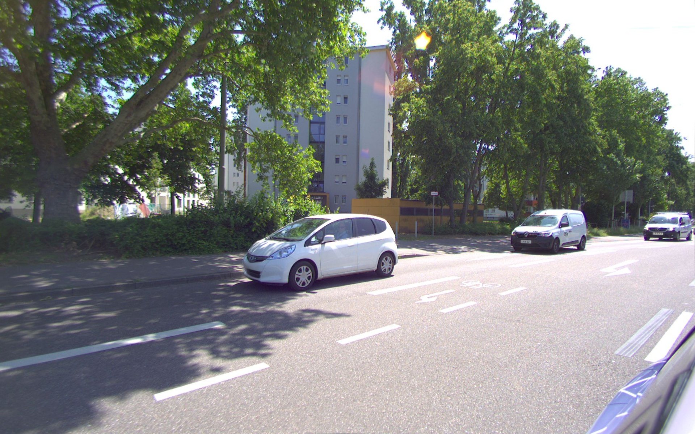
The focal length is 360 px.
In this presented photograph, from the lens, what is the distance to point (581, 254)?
1406 centimetres

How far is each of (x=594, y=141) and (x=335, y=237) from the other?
27996 mm

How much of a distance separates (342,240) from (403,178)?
2438 inches

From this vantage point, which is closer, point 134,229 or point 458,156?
point 134,229

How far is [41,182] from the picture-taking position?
1117 centimetres

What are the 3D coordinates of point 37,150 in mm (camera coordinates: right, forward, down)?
(-9535, 11199, -1861)

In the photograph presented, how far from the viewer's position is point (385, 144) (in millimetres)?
49376

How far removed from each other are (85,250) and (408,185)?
61.8m

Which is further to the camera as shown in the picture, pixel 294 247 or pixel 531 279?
pixel 531 279

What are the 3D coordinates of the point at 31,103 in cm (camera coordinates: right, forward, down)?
(-929, 1071, -312)

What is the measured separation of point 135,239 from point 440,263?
901cm

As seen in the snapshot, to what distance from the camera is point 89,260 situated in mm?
9561

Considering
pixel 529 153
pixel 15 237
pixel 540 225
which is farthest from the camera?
pixel 529 153

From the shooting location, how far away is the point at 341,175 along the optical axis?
4928 centimetres

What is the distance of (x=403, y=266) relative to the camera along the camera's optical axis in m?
10.5

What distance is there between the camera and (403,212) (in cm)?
2409

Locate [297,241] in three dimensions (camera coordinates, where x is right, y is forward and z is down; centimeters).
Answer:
(-93, 737, 55)

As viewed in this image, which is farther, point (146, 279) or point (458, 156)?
point (458, 156)

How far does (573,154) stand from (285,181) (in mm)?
23852

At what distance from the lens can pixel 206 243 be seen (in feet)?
37.5

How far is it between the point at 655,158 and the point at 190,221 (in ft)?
160

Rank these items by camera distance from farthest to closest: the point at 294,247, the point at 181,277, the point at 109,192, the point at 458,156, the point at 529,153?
the point at 109,192 → the point at 529,153 → the point at 458,156 → the point at 181,277 → the point at 294,247

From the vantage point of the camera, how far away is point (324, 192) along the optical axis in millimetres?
46604
